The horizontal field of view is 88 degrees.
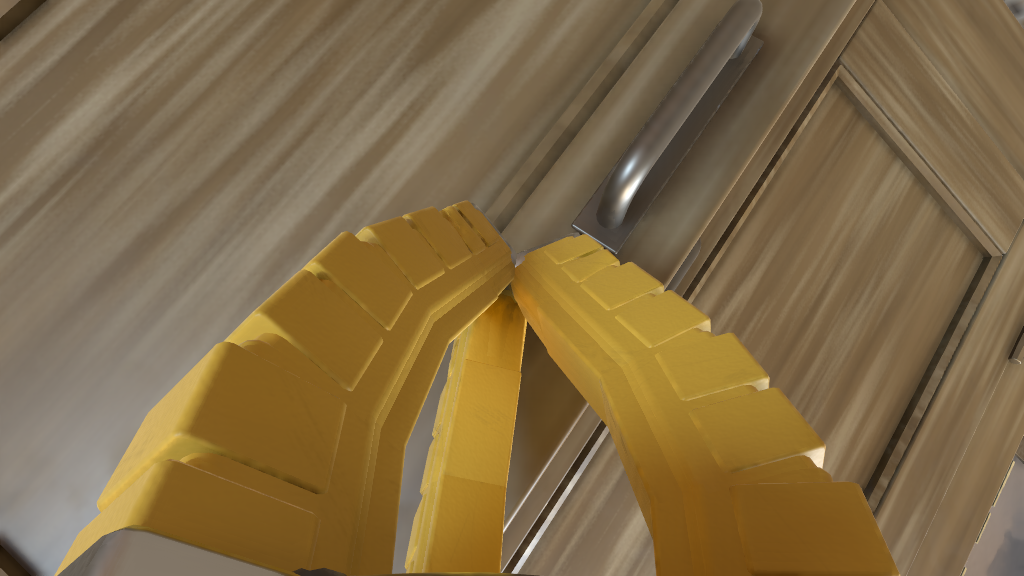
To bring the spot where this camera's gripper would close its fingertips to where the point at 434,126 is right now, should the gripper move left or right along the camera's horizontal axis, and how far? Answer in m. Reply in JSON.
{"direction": "left", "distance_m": 0.028}

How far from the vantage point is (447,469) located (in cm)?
10.7

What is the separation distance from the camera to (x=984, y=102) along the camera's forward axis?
1.479 ft

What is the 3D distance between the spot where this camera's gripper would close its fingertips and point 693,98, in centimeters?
7.9

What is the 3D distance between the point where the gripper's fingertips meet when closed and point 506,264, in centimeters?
1.4

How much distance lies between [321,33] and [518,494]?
0.19 meters

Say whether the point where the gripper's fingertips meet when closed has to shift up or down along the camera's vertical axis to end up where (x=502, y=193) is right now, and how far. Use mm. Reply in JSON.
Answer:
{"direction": "up", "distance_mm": 30}

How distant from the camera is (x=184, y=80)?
210 mm

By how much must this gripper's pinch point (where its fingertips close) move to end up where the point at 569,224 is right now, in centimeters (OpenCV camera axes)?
(2.1, -1.9, 4.2)

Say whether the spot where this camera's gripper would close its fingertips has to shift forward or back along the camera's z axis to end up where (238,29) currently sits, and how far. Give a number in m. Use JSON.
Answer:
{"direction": "forward", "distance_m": 0.080}

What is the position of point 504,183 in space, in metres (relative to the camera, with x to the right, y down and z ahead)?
(-0.003, -0.038, 0.193)

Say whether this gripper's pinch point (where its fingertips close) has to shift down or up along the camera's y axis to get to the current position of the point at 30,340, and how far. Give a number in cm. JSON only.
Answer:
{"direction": "down", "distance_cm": 2.0}

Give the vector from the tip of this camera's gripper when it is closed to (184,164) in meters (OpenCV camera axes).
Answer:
(-0.121, -0.044, 0.064)

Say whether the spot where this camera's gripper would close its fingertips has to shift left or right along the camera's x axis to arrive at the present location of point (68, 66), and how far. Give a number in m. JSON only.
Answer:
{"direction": "left", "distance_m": 0.176}

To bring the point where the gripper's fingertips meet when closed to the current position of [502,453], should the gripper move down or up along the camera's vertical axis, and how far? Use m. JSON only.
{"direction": "down", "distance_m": 0.037}

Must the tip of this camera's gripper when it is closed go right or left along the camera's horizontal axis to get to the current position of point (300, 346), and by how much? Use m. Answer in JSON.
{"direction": "left", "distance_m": 0.022}

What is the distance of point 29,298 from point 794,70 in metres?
0.28

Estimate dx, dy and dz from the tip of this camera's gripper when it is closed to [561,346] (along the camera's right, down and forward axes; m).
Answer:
(0.011, 0.014, -0.031)

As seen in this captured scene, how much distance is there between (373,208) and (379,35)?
0.07 meters

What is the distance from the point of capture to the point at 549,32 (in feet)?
0.69
